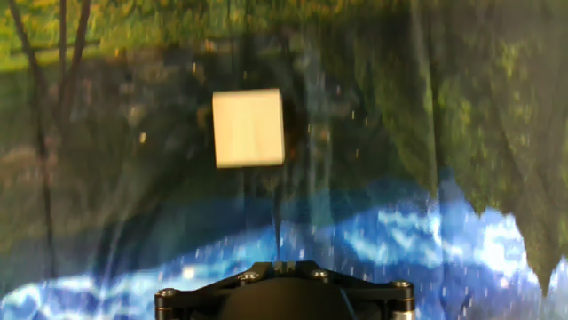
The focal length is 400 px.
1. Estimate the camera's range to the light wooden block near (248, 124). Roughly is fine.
336 mm
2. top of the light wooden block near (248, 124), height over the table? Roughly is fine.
58 mm
